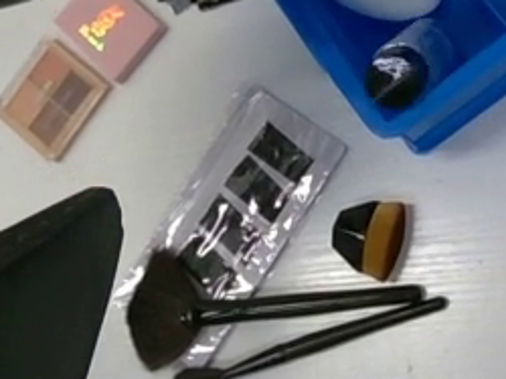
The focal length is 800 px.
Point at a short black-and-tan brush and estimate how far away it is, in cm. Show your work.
Pixel: (371, 232)
Opposite edges: (371, 201), (371, 276)
Apparent size = 276 − 201 = 75 px
Actual size ≈ 4.4 cm
Depth = focal length × actual size ÷ apparent size = 800 × 4.4 ÷ 75 = 46.9 cm
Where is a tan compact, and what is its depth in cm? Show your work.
Pixel: (51, 98)
Opposite edges: (23, 138), (80, 59)
Apparent size = √((80 − 23)² + (138 − 59)²) = 97 px
Actual size ≈ 7.0 cm
Depth = focal length × actual size ÷ apparent size = 800 × 7.0 ÷ 97 = 57.7 cm
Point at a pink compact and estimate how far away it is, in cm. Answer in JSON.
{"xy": [112, 27], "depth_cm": 56.5}
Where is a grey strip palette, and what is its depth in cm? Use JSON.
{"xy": [237, 195], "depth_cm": 51.8}
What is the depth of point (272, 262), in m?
0.502
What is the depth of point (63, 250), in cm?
12.3
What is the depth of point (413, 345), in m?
0.469
